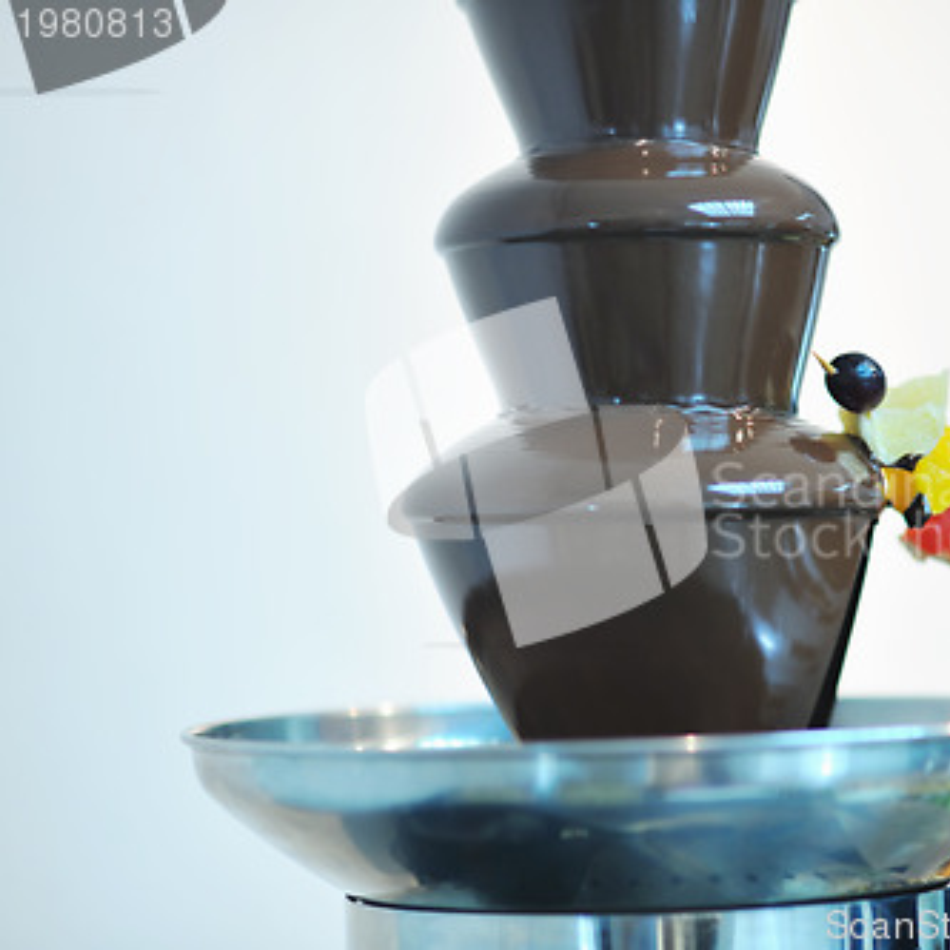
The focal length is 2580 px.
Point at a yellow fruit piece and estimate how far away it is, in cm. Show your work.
Position in the image: (902, 417)
Edges: (862, 440), (945, 392)
Apparent size = √((945 − 862)² + (440 − 392)²) = 96 px
Physical size ≈ 3.9 cm
Distance = focal length × physical size / apparent size = 2580 × 3.9 / 96 = 104.8 cm
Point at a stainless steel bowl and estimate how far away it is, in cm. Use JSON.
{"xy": [649, 803], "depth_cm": 84.9}
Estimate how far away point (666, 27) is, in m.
1.03
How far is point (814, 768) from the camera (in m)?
0.85
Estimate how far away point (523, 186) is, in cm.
101.4
